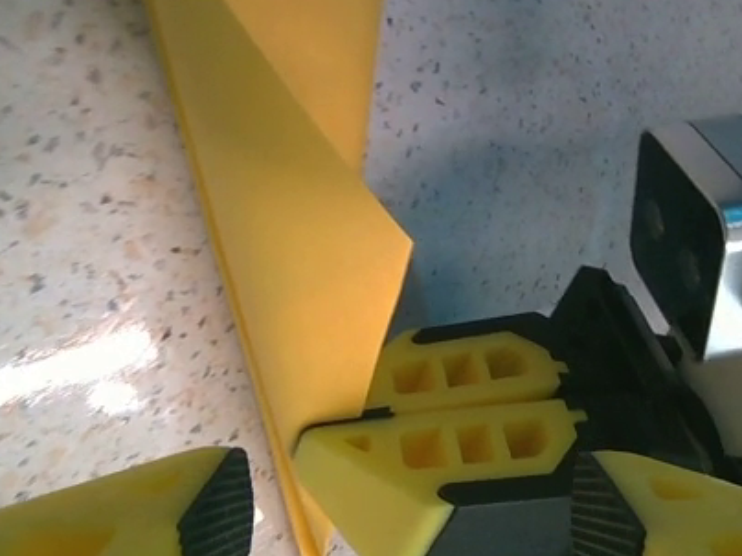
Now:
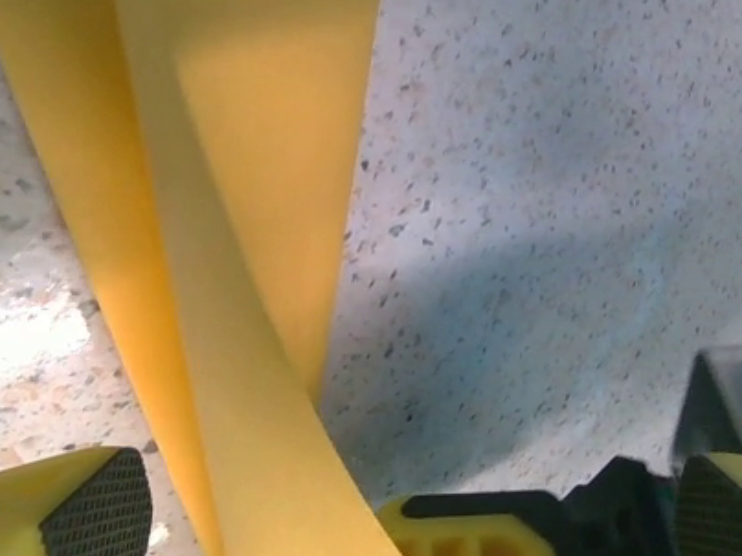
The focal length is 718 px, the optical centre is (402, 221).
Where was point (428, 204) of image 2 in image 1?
[438, 66]
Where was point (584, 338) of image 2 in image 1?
[567, 220]
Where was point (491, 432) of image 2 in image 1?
[499, 300]
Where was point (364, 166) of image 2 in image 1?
[389, 21]
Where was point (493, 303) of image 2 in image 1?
[493, 170]
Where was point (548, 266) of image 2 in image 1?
[533, 142]
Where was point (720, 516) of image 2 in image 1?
on the gripper
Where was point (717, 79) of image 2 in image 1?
out of view
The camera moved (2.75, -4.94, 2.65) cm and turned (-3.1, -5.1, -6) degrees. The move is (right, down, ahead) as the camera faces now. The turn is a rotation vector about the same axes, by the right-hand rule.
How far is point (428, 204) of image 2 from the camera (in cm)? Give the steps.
Match in image 1: (438, 66)
Lens distortion: small
Corrected for the turn = (438, 66) rotated by (3.1, 5.1, 6) degrees = (522, 31)
Parallax in y = 31 - 204 = -173 px
Pixels from centre = 31 - 221 = -190 px
Depth = (focal length * move down - pixels from centre * move ahead) / parallax = (718 * (-4.94) - (-190) * 2.65) / (-173) = (-3546.92 - (-503.5)) / (-173) = -3043.42 / (-173) = 17.6 cm
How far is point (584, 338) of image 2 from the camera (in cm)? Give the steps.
Match in image 1: (567, 220)
Lens distortion: small
Corrected for the turn = (567, 220) rotated by (3.1, 5.1, 6) degrees = (637, 202)
Parallax in y = 202 - 338 = -136 px
Pixels from centre = 202 - 221 = -19 px
Depth = (focal length * move down - pixels from centre * move ahead) / parallax = (718 * (-4.94) - (-19) * 2.65) / (-136) = (-3546.92 - (-50.35)) / (-136) = -3496.57 / (-136) = 25.7 cm
